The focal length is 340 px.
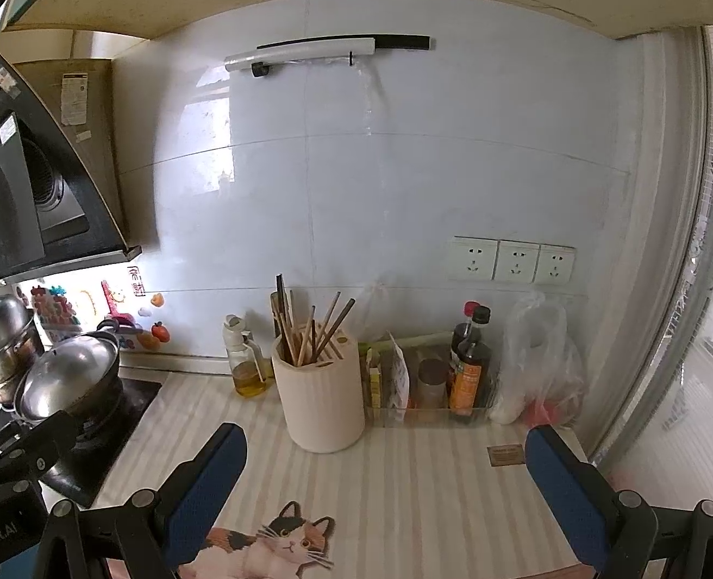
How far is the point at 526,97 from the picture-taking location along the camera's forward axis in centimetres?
54.2

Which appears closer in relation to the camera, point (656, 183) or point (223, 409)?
point (656, 183)

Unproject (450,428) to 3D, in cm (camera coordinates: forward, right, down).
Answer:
(67.4, 20.6, 30.6)

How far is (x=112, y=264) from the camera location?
0.698 m

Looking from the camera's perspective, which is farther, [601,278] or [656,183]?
[601,278]

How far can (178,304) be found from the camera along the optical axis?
0.782 m

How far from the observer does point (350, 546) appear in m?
0.449

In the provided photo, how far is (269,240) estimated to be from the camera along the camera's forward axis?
69.8 cm

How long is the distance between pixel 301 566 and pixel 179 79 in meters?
0.995

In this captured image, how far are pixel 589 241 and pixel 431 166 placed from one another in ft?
1.328

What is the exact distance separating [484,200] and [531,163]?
135 millimetres

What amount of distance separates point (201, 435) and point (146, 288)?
0.412m

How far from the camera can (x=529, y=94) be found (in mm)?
538

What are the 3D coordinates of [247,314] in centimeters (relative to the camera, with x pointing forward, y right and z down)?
(77.4, -26.1, 5.4)

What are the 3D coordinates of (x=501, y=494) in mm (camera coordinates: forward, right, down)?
(516, 277, 393)

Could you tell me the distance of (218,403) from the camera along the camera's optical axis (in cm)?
75.5

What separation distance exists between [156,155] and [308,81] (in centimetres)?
39.4

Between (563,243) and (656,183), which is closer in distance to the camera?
(656,183)

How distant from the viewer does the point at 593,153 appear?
0.561m

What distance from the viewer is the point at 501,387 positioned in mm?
632

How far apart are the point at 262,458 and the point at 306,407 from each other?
7.22 inches
